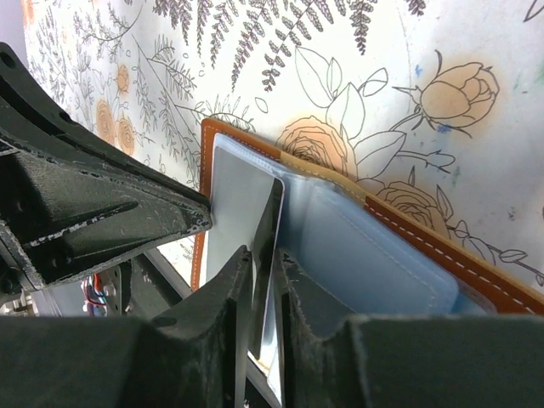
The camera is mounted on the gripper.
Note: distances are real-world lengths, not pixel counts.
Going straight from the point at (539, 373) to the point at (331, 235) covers 9 centimeters.
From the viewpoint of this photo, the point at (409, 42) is 10 centimeters away.
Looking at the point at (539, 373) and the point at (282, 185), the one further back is the point at (282, 185).
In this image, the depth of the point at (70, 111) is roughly 35 centimeters.
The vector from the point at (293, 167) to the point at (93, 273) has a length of 11 centimeters.
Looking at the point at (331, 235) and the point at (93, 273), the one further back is the point at (93, 273).
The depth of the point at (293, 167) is 14 centimeters.
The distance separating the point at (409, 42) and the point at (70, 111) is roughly 35 centimeters.
